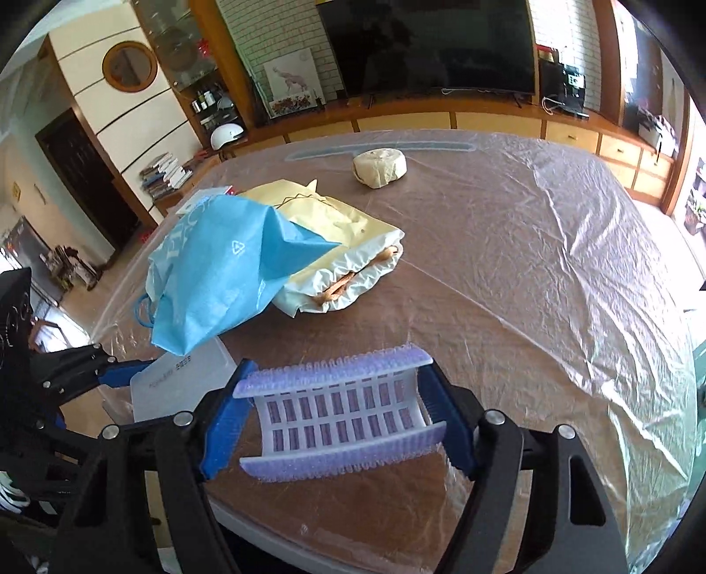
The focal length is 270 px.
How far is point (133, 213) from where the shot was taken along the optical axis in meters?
2.528

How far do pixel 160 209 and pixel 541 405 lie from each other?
2205mm

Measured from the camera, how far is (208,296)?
0.101m

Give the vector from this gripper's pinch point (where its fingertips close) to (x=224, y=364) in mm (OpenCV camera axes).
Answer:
(-69, 3, 17)

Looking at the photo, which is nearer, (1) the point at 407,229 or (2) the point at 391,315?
(2) the point at 391,315

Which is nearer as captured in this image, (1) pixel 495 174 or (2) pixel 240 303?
(2) pixel 240 303

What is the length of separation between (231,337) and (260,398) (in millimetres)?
114

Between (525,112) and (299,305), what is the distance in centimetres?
173.0

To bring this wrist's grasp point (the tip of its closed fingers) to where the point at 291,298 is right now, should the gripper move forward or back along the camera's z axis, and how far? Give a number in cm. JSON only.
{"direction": "forward", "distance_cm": 2.6}

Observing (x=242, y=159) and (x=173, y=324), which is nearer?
(x=173, y=324)

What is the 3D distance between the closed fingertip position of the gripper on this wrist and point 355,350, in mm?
34

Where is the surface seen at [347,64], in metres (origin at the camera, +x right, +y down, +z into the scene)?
(0.046, -1.423, 1.204)

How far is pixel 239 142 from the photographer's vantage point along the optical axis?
5.425 ft

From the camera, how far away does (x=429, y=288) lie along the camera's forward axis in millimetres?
173

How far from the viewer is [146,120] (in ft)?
4.294

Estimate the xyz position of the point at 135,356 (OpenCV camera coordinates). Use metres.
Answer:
(-0.209, 0.060, 0.214)

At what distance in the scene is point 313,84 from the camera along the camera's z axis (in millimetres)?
1560

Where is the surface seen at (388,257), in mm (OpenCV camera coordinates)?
(31, -26, 171)

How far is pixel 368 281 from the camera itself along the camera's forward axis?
0.171 metres

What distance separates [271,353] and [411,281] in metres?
0.107

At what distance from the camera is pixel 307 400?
0.306ft

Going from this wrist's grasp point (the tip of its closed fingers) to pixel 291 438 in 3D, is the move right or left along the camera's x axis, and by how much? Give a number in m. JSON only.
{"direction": "left", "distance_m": 0.019}

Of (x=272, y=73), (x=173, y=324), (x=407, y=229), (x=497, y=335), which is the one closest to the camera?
(x=173, y=324)

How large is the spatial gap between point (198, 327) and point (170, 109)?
8.064 ft

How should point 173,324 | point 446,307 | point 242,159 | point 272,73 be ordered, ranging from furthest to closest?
point 272,73, point 242,159, point 446,307, point 173,324

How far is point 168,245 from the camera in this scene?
0.455 feet

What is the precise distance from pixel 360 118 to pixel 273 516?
1.724 m
